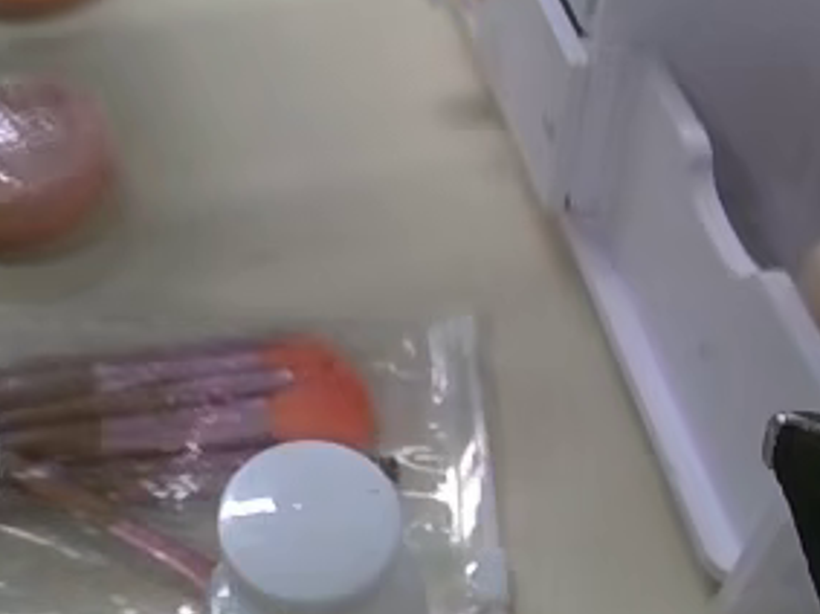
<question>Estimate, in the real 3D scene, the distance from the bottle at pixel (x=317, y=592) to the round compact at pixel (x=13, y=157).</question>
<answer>That's roughly 19.8 centimetres.</answer>
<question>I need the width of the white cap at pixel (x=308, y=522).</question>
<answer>2.3 centimetres, roughly.</answer>
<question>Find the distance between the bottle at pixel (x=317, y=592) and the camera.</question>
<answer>I'd say 13.7 centimetres.</answer>
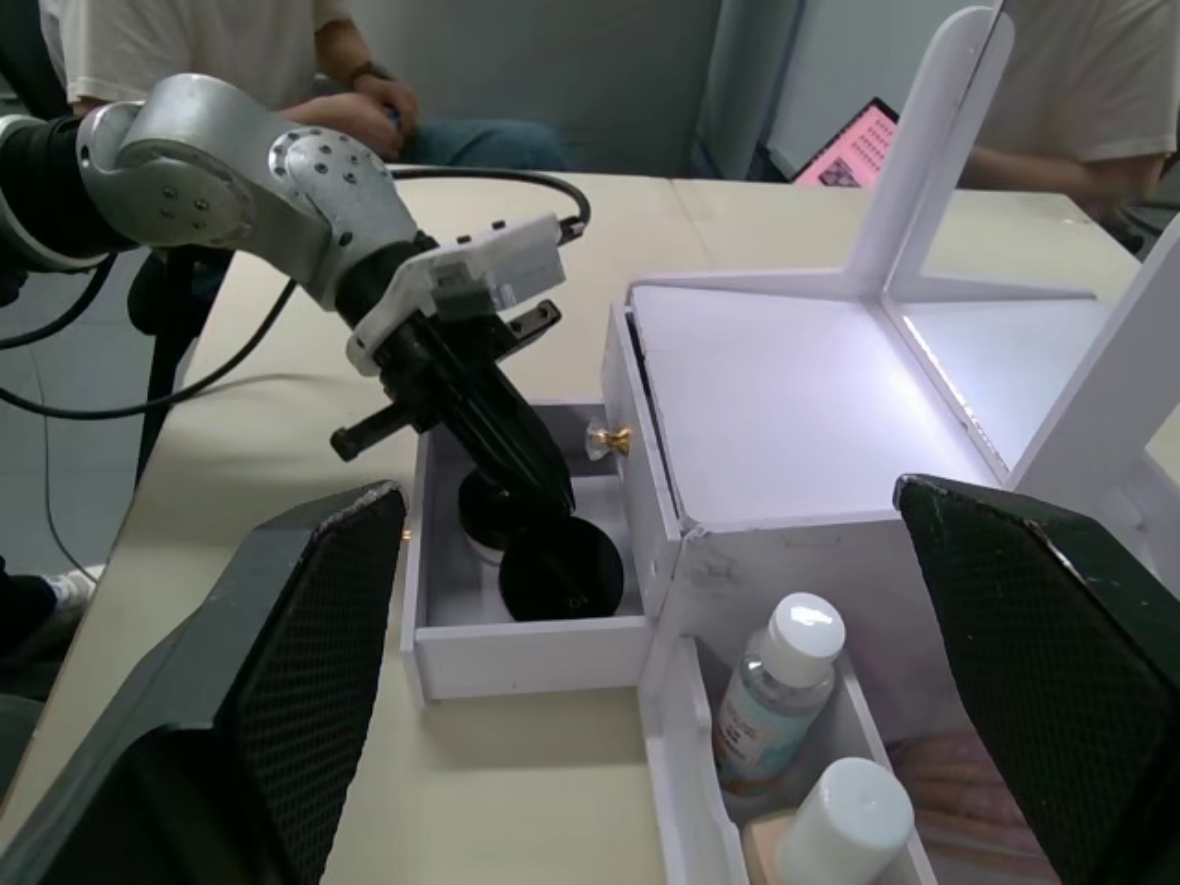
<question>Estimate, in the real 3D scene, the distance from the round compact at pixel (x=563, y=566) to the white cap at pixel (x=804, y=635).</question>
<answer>That's roughly 12.3 centimetres.</answer>
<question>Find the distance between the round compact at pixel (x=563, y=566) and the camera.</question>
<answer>I'd say 31.4 centimetres.</answer>
